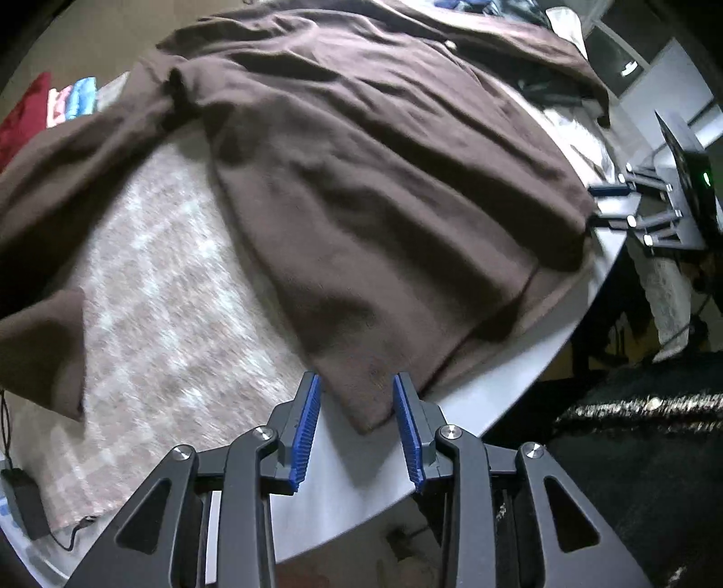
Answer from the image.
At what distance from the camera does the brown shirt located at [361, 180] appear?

161 mm

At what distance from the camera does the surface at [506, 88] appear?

272 mm

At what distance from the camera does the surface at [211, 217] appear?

165 mm

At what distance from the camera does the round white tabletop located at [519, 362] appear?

172 mm

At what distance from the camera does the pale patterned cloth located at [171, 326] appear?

139 mm

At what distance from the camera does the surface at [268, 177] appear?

165 mm

